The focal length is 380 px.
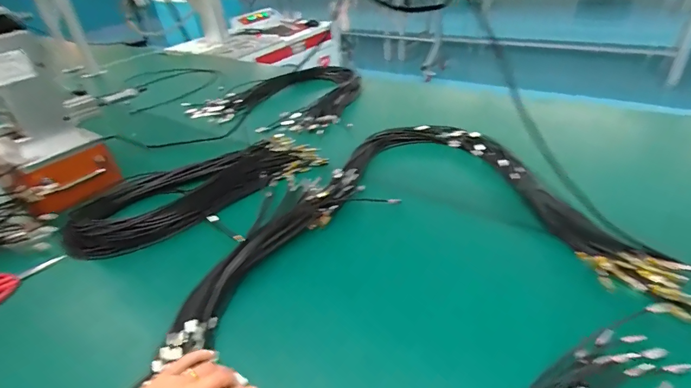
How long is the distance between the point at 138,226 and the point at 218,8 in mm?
1742

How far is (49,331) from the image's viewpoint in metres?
0.724

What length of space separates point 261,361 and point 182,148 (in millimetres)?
651

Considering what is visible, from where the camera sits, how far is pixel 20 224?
2.311 feet

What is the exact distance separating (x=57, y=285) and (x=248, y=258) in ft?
1.285

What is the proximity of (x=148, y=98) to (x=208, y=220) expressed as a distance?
2.878 feet

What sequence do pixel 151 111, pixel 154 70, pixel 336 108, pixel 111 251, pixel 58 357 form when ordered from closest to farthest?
pixel 111 251 < pixel 58 357 < pixel 336 108 < pixel 151 111 < pixel 154 70

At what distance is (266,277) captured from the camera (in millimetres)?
564

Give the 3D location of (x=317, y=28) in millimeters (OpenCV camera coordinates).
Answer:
(-171, -995, 2277)

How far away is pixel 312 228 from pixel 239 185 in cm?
22.3

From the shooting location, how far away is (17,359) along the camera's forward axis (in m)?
0.718

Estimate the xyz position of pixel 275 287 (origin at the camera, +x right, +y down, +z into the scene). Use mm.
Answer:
(-102, 137, 557)

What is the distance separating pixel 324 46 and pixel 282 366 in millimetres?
2234

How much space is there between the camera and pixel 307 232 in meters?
0.640

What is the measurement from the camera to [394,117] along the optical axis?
3.862ft

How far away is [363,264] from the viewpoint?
0.590 metres

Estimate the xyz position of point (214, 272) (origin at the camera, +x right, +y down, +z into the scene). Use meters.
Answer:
(-0.188, 0.113, 0.545)

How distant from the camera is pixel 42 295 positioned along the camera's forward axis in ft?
2.238

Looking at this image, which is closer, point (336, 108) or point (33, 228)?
point (33, 228)

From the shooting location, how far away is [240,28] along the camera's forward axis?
2.283m

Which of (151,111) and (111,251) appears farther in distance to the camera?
(151,111)

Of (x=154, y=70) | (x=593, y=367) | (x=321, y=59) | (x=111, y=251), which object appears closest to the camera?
(x=593, y=367)

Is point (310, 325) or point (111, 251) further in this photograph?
point (111, 251)
